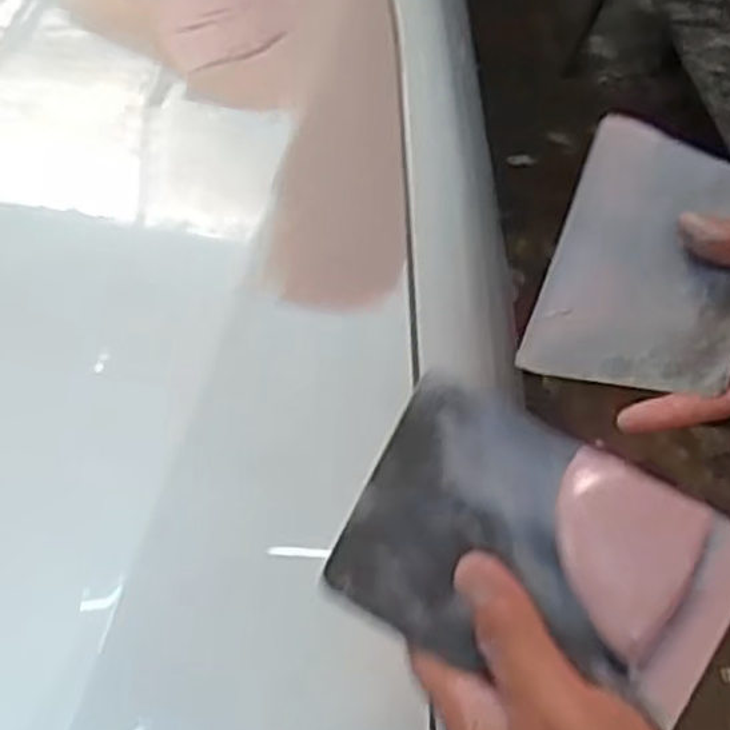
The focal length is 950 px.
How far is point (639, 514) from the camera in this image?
35.8 cm

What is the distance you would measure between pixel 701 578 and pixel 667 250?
0.634 ft

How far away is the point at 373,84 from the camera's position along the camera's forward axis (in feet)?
2.366

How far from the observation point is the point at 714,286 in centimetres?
46.9

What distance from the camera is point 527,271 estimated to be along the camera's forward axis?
2338mm

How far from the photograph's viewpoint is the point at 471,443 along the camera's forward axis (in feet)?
1.226

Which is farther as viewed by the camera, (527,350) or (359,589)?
(527,350)

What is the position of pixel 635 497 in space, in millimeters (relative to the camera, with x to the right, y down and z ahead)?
(103, 50, 361)

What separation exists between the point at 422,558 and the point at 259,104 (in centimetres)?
41.5

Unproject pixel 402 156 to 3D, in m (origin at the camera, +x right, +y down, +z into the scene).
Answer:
(0.027, -0.152, 0.688)

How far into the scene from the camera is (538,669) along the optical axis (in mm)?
305

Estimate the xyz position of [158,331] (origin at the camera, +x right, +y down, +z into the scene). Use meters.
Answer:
(-0.175, -0.028, 0.807)

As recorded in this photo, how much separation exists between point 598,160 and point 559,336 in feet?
0.323

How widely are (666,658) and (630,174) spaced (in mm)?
257

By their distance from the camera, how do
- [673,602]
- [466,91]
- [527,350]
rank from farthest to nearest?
[466,91] → [527,350] → [673,602]

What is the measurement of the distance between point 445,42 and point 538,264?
1282 mm

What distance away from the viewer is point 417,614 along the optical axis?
344 millimetres

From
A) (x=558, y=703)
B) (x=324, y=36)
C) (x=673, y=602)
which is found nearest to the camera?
(x=558, y=703)

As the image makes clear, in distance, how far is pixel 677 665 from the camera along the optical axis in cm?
33.5

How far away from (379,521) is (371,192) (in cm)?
35.1

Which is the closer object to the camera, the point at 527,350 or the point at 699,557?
the point at 699,557

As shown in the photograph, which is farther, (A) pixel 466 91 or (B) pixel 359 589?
(A) pixel 466 91

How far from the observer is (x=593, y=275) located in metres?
0.484
